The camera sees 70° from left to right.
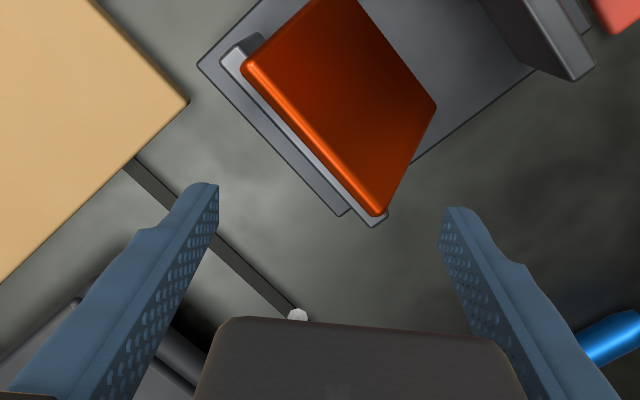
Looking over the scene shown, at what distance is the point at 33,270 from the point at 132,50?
0.155 meters

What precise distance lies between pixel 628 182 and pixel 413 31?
149mm

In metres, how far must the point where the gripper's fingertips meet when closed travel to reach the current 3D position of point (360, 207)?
0.013

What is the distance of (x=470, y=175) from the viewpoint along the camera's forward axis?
0.810ft

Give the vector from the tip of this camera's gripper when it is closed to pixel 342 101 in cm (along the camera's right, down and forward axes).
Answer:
(0.4, -4.1, -0.2)

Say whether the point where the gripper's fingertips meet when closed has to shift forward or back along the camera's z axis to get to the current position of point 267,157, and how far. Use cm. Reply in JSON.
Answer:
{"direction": "forward", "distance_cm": 7.7}

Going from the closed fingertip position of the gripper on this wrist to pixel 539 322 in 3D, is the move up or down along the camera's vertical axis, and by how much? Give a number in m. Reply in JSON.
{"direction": "down", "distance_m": 0.022}

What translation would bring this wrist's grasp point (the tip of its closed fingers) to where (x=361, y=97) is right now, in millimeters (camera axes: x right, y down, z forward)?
(12, -45, 6)

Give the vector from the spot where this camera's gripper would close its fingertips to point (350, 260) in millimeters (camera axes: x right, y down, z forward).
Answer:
(14, 30, 102)

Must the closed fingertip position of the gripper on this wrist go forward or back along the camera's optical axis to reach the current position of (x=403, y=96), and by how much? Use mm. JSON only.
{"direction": "forward", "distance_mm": 24}

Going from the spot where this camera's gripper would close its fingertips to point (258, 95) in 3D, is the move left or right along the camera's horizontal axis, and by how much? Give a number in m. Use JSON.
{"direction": "left", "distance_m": 0.025}

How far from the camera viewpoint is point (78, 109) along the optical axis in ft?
0.742

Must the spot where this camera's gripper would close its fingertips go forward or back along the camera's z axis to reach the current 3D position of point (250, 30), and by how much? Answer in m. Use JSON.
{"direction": "forward", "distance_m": 0.028}

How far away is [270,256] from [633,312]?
0.706 ft

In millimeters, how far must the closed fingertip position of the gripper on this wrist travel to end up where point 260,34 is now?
84

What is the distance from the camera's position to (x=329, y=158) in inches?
6.19

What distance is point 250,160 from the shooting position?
246 millimetres

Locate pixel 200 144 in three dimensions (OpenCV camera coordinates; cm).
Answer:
(-6.3, -2.9, 24.3)

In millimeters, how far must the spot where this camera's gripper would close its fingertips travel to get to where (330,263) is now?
108

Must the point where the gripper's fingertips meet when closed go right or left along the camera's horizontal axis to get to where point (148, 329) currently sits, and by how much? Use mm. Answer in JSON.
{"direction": "left", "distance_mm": 41}
